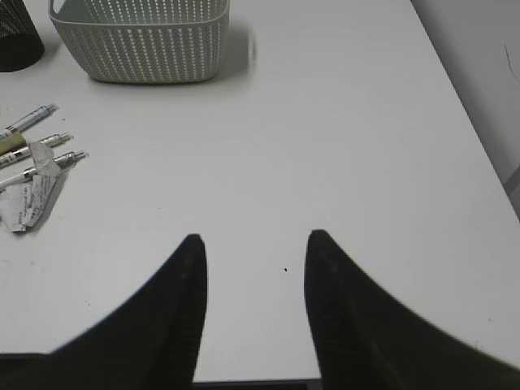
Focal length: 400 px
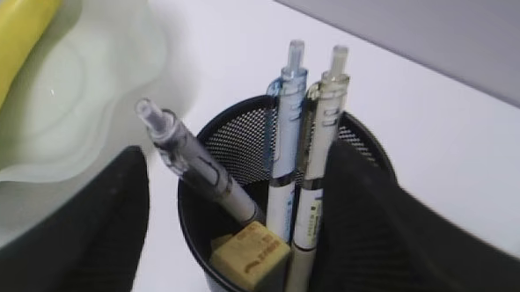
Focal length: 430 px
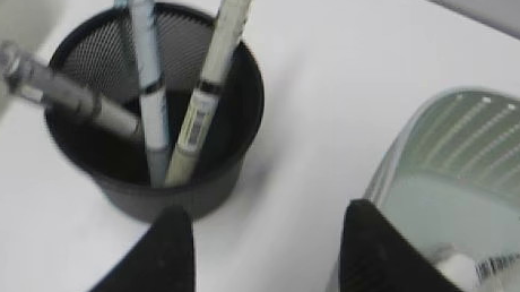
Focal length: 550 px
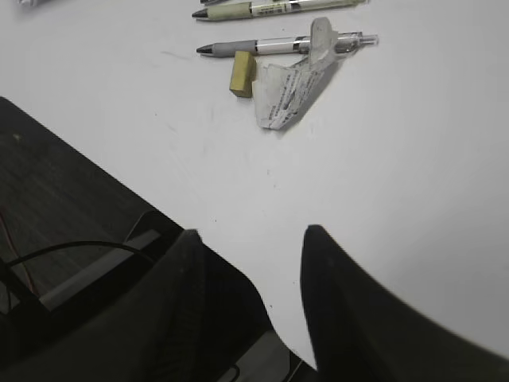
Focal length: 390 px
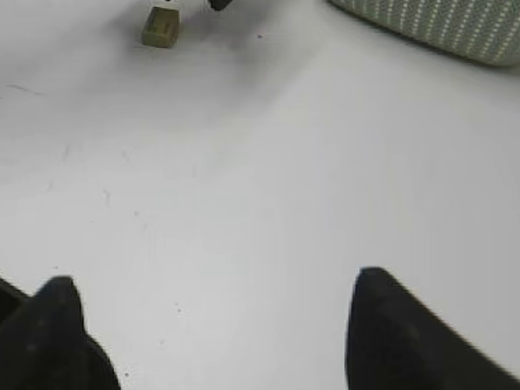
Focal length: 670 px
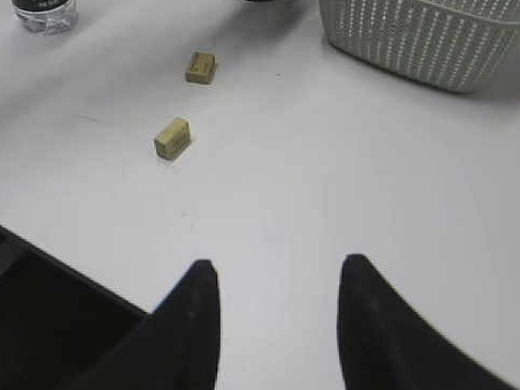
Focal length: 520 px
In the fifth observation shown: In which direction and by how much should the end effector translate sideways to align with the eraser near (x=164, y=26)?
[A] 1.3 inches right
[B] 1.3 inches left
[B]
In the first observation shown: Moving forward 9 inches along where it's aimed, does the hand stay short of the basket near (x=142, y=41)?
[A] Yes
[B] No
[A]
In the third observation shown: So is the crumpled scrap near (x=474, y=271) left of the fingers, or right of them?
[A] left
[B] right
[B]
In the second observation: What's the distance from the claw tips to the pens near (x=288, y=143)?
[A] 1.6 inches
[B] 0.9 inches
[A]
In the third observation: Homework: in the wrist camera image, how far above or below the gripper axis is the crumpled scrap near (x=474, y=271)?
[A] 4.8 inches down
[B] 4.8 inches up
[A]
